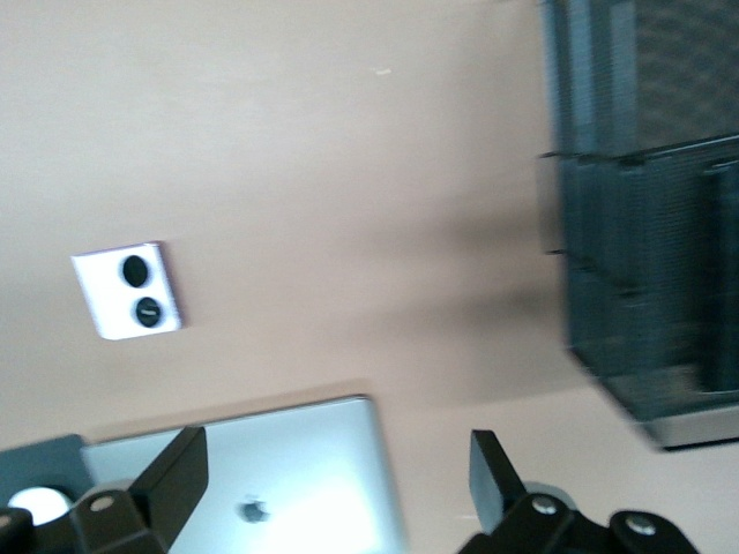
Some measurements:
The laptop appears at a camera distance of 47.2 cm.
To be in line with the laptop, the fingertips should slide 6.1 cm left.
